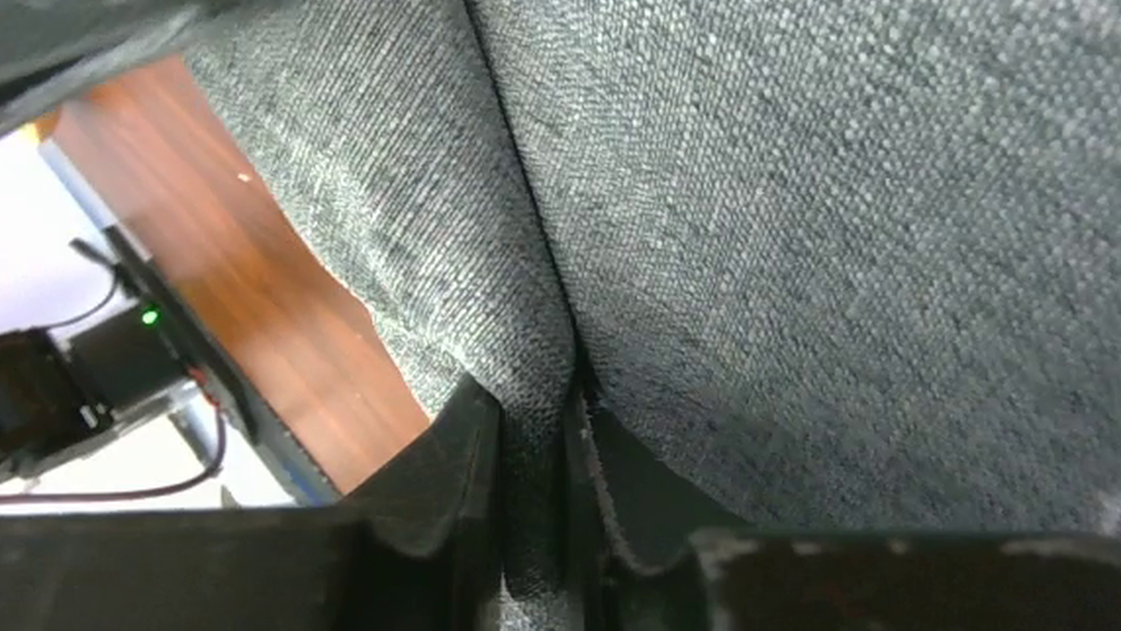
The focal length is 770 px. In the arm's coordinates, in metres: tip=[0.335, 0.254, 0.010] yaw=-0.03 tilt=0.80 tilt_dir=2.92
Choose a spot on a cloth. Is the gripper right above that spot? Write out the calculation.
Cloth: pixel (757, 100)
Where the gripper would land: (548, 369)
Error right in the picture ≈ 0.033 m
Error up in the picture ≈ 0.072 m
Picture right, in the arm's axes = (cos(yaw), sin(yaw)) = (cos(-0.03), sin(-0.03)) = (1.000, -0.030)
Picture up, in the arm's axes = (-sin(yaw), cos(yaw)) = (0.030, 1.000)
Move = error right * picture right + error up * picture up = 0.033 * (1.000, -0.030) + 0.072 * (0.030, 1.000) = (0.035, 0.071) m
New position = tip + move = (0.335, 0.254) + (0.035, 0.071) = (0.370, 0.325) m
Length of the move = sqrt(0.035^2 + 0.071^2) = 0.079 m
Lined up (within 0.02 m)? 0.079 >= 0.02, so no
